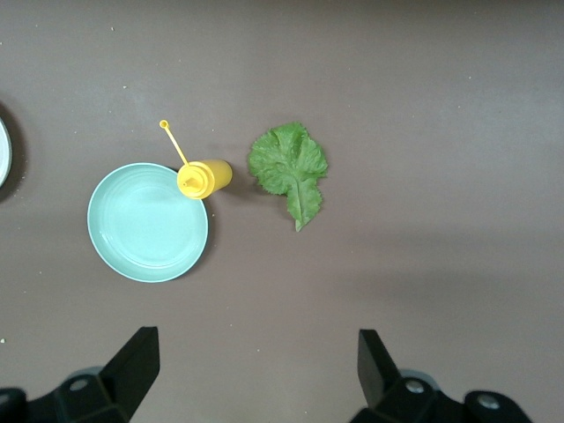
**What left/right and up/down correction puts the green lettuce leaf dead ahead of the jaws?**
Right by 1.9 cm, up by 9.8 cm

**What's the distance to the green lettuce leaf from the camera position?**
Around 54.2 cm

